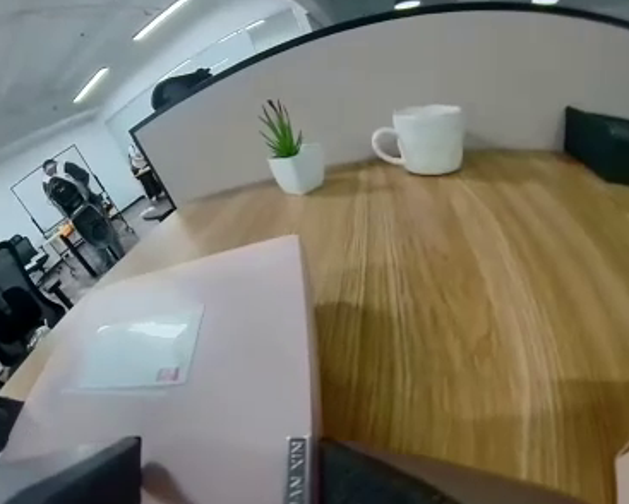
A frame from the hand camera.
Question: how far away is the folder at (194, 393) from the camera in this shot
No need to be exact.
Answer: The scene depth at the folder at (194, 393) is 9cm.

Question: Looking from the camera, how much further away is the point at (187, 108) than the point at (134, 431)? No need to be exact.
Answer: Relative to the camera, the point at (187, 108) is deeper than the point at (134, 431) by 43cm.

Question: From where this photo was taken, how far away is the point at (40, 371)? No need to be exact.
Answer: Measured from the camera, the point at (40, 371) is 19cm away.

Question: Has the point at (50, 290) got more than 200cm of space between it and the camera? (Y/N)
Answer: N.

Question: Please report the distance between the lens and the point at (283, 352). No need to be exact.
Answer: Relative to the camera, the point at (283, 352) sits at a depth of 10cm.

